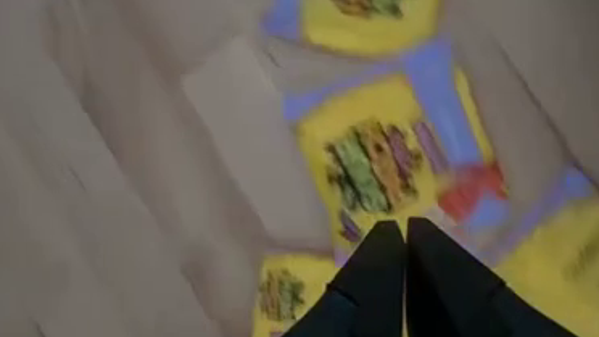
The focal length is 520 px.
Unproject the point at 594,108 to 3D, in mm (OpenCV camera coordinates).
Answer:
(120, -24, 203)

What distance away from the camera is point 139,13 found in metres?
0.264

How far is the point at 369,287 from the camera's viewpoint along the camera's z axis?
0.239 feet

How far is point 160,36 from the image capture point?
0.859 ft

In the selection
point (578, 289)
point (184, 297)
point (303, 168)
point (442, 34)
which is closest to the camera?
point (578, 289)

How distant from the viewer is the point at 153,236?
0.892 feet

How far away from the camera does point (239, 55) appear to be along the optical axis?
0.819 ft

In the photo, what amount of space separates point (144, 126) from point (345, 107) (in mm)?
105

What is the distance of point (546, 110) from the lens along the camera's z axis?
0.209 meters

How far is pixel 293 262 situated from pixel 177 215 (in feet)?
0.216

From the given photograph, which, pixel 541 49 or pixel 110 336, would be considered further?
pixel 110 336

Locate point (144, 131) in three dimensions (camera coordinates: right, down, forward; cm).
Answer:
(-7.8, -1.9, 26.9)

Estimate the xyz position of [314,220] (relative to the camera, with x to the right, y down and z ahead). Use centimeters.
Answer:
(0.7, 2.4, 24.4)

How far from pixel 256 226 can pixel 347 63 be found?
0.288 feet

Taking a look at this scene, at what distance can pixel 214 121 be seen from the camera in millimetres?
256

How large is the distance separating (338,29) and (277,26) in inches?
1.20

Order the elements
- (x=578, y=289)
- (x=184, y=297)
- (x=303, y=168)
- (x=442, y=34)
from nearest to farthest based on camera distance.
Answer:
1. (x=578, y=289)
2. (x=442, y=34)
3. (x=303, y=168)
4. (x=184, y=297)

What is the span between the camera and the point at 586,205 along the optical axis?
7.96 inches

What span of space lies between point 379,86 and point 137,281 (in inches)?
6.23

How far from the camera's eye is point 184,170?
0.264m

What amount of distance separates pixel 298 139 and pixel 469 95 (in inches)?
3.08

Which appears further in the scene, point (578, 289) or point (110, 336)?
point (110, 336)

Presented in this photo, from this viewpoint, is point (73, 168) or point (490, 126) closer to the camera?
point (490, 126)
